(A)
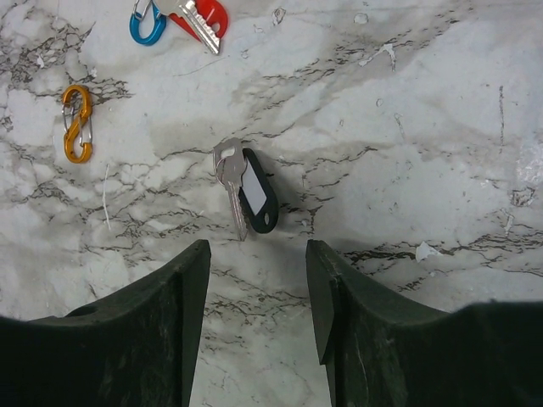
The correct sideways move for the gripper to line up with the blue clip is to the left.
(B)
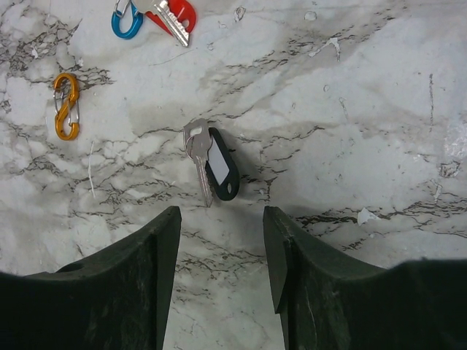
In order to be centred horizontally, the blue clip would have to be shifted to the right.
